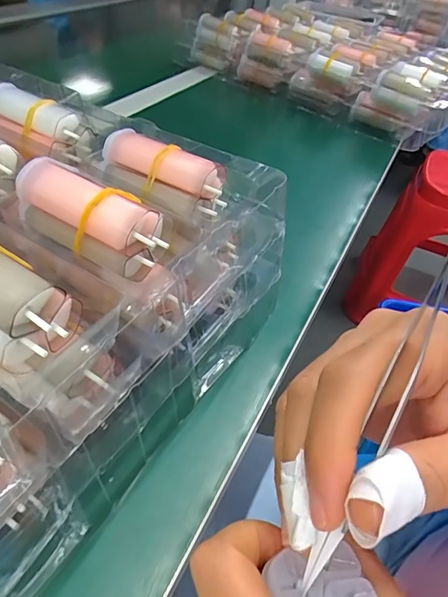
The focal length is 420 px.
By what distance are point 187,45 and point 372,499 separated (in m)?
0.686

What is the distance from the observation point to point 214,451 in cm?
21.9

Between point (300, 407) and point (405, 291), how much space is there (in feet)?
5.054

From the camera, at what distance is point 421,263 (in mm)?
1401

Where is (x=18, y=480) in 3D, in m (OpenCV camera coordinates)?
(-0.076, 0.067, 0.158)

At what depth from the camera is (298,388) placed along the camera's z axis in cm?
14.7

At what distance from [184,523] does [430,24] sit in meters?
1.062

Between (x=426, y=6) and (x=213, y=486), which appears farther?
(x=426, y=6)

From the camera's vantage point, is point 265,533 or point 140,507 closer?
point 265,533

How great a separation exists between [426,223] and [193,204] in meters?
0.993

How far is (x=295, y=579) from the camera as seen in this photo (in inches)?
5.57

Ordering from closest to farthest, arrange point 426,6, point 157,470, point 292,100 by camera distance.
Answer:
point 157,470 → point 292,100 → point 426,6

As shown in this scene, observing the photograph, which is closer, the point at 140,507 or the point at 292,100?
the point at 140,507

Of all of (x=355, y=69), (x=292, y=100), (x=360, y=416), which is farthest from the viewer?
(x=292, y=100)

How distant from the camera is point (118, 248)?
17.3 cm

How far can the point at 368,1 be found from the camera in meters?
0.838

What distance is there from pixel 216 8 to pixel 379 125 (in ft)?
5.611

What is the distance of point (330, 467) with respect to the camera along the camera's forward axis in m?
0.125

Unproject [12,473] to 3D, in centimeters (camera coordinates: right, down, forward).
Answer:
(-7.8, 6.4, 15.7)

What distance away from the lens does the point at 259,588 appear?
13.1 centimetres

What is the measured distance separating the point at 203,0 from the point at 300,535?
212.4 centimetres

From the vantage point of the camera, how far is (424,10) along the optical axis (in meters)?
0.854

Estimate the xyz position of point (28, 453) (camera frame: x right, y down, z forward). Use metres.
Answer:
(-0.074, 0.059, 0.162)
